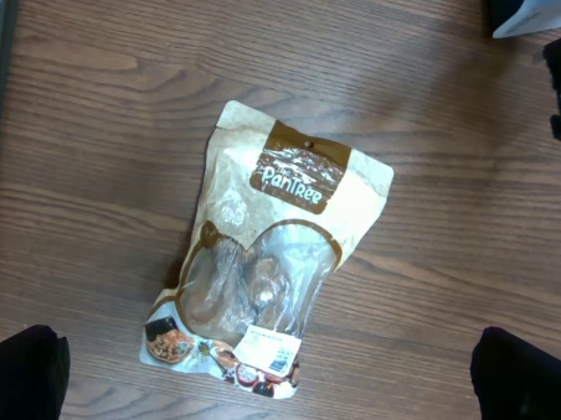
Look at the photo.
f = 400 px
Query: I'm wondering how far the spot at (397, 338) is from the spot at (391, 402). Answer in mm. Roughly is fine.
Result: 63mm
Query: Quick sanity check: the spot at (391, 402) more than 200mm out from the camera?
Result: yes
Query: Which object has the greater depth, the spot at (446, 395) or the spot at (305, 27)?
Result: the spot at (446, 395)
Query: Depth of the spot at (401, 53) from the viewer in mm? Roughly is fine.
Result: 354mm
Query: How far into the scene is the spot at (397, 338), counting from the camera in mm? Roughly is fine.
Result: 382mm
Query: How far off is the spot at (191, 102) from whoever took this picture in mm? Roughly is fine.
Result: 334mm
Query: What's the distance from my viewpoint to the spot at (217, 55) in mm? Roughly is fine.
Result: 333mm
